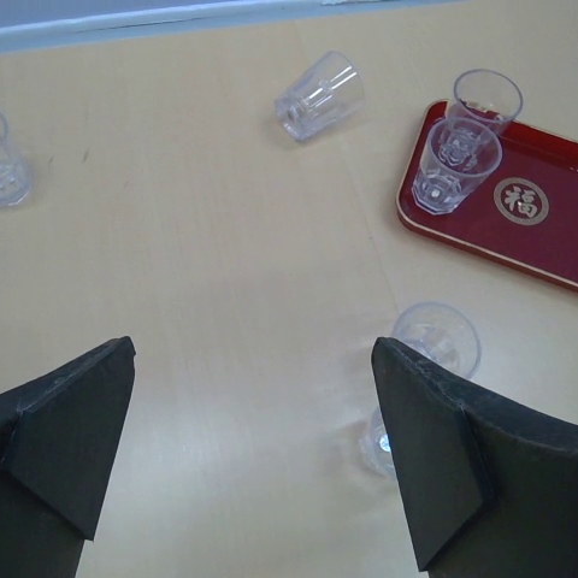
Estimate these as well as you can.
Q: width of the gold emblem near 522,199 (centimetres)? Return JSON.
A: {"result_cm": 5.5}
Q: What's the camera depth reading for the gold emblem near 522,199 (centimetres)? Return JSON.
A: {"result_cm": 46.7}
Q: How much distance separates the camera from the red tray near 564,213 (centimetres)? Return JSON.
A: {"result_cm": 46.4}
